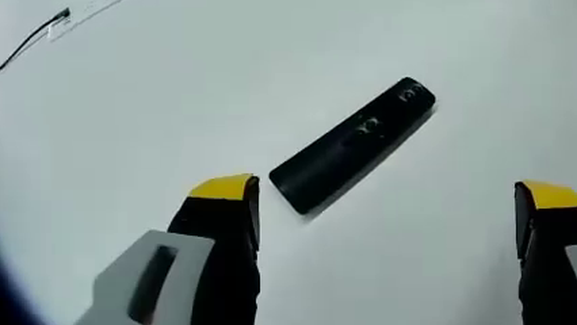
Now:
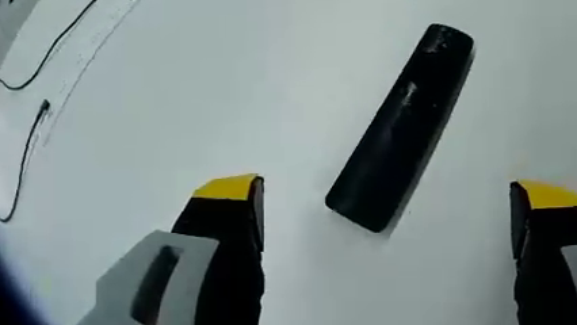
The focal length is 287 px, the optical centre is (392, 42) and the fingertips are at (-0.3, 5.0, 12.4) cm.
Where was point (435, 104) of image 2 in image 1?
[383, 136]
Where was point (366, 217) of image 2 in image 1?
[300, 201]
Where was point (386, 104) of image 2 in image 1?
[344, 124]
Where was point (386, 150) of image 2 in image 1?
[332, 156]
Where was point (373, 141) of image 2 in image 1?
[325, 146]
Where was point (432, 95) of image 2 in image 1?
[384, 129]
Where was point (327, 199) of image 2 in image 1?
[271, 175]
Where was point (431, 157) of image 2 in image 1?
[367, 177]
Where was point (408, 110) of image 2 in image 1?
[360, 133]
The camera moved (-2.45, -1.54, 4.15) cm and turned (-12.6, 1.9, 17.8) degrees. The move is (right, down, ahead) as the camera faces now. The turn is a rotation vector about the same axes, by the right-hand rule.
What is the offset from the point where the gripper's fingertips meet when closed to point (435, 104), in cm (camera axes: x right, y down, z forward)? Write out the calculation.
Same point in image 1: (383, 136)
Lens distortion: small
Without the rotation = (383, 136) rotated by (12.6, -1.9, -17.8) degrees = (393, 71)
Parallax in x = 393 − 435 = -42 px
Pixels from centre = 393 − 392 = 1 px
Depth = (focal length × move right − pixels from centre × move ahead) ÷ parallax = (287 × (-2.45) − 1 × 4.15) ÷ (-42) = (-703.15 − 4.15) ÷ (-42) = -707.3 ÷ (-42) = 16.8 cm
Right of the camera ≈ 2.5 cm
Down from the camera ≈ 3.8 cm
From the fingertips = (right, down, depth) − fingertips = (2.5, 3.8, 16.8) − (-0.3, 5.0, 12.4) = (2.8, -1.2, 4.4) cm
Between the fingers? no
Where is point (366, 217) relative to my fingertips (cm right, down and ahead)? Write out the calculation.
Same point in image 1: (300, 201)
Lens distortion: large, but it has little effect on this depth
Without the rotation = (300, 201) rotated by (12.6, -1.9, -17.8) degrees = (338, 147)
Parallax in y = 147 − 217 = -70 px
Pixels from centre = 147 − 42 = 105 px
Depth = (focal length × move down − pixels from centre × move ahead) ÷ parallax = (287 × (-1.54) − 105 × 4.15) ÷ (-70) = (-441.98 − 435.75) ÷ (-70) = -877.73 ÷ (-70) = 12.5 cm
Right of the camera ≈ -1.3 cm
Down from the camera ≈ 8.8 cm
From the fingertips = (right, down, depth) − fingertips = (-1.3, 8.8, 12.5) − (-0.3, 5.0, 12.4) = (-1.0, 3.8, 0.1) cm
Between the fingers? no
